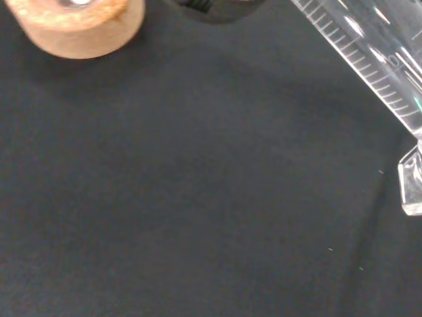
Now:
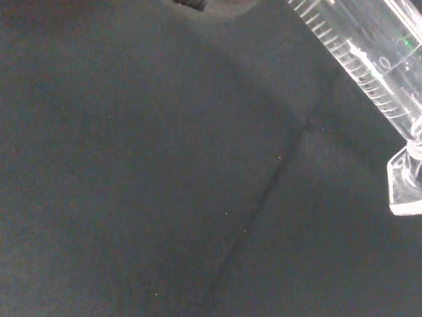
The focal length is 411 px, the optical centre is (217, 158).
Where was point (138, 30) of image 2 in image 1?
[187, 75]
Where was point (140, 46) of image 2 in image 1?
[193, 89]
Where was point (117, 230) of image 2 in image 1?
[202, 286]
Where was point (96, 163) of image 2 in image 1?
[166, 214]
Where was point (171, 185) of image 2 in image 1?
[254, 225]
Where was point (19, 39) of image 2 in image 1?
[77, 108]
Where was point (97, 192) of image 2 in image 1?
[172, 246]
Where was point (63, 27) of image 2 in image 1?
[116, 89]
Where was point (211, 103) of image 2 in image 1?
[279, 128]
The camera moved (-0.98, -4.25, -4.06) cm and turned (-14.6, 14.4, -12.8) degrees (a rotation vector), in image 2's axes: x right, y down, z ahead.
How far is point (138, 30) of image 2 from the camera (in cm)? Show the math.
In image 1: (187, 75)
Lens distortion: small
With the camera's turn undone = (187, 75) rotated by (14.6, -14.4, 12.8) degrees = (106, -68)
Shift in y = -68 - 30 = -98 px
Pixels from centre = -68 - 158 = -226 px
Depth = (focal length × move down - pixels from centre × move ahead) / shift = (411 × (-4.25) - (-226) × (-4.06)) / (-98) = (-1746.75 - 917.56) / (-98) = -2664.31 / (-98) = 27.2 cm
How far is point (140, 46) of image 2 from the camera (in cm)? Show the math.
In image 1: (193, 89)
Lens distortion: small
With the camera's turn undone = (193, 89) rotated by (14.6, -14.4, 12.8) degrees = (110, -48)
Shift in y = -48 - 46 = -94 px
Pixels from centre = -48 - 158 = -206 px
Depth = (focal length × move down - pixels from centre × move ahead) / shift = (411 × (-4.25) - (-206) × (-4.06)) / (-94) = (-1746.75 - 836.36) / (-94) = -2583.11 / (-94) = 27.5 cm
